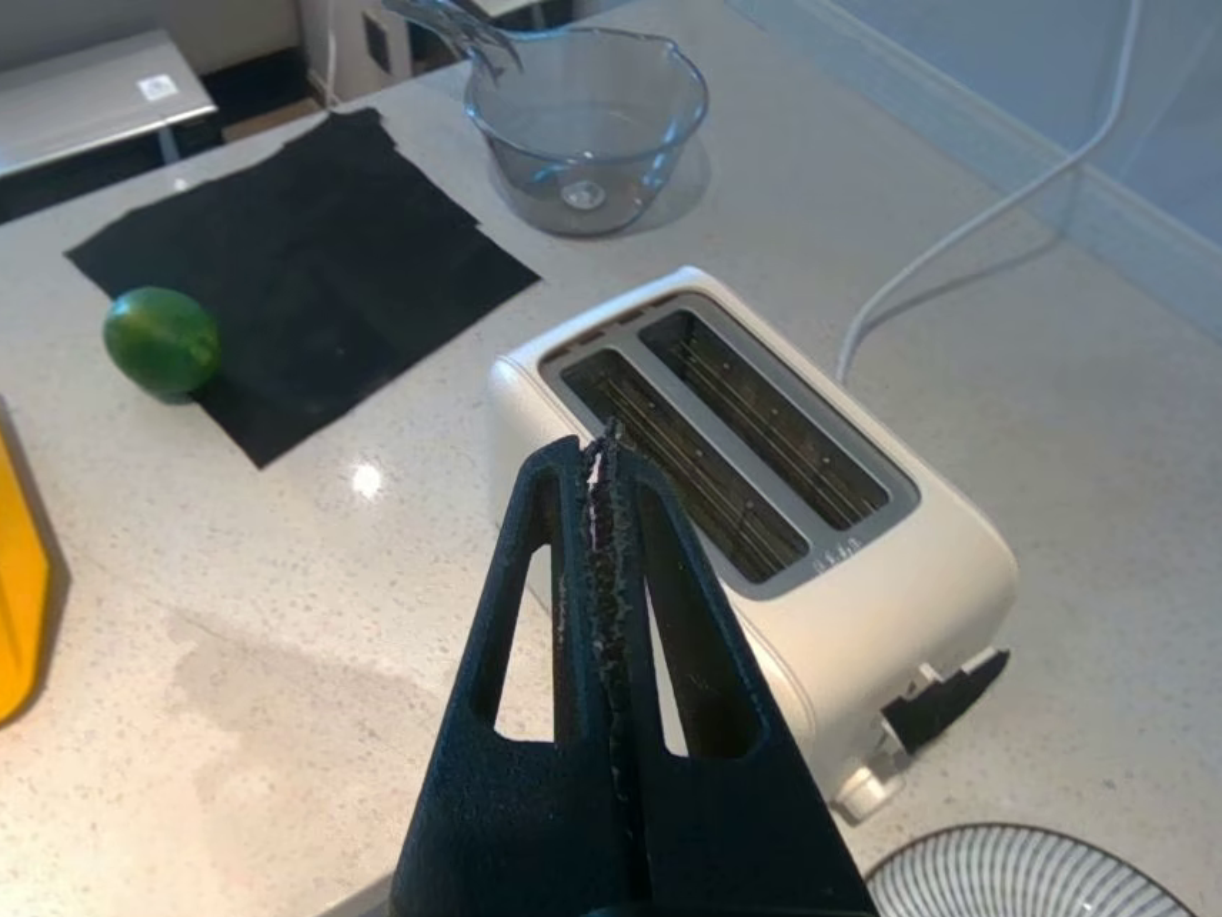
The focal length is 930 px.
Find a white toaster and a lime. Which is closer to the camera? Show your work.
White toaster: pixel (860, 559), depth ≈ 34.7 cm
Lime: pixel (162, 340), depth ≈ 57.4 cm
Compare the depths: 34.7 < 57.4
Closer to the camera: white toaster
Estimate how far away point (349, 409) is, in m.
0.611
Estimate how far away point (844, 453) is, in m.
0.377
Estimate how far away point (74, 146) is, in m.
1.714
